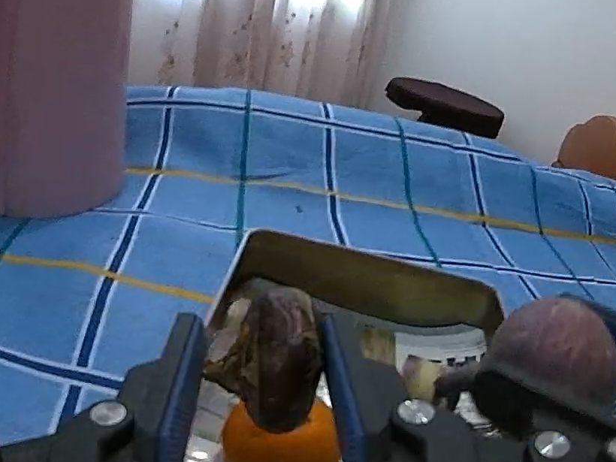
Given a 1.1 centimetres finger opening, is the shrivelled fruit at (273, 358) narrow enough? Yes or no?
Answer:
no
Relative to where the tray at (366, 272) is, is the shrivelled fruit at (273, 358) closer to the lens or farther from it?
Answer:
closer
To end up at the tray at (366, 272), should the shrivelled fruit at (273, 358) be nudged left or right?
Answer:
right
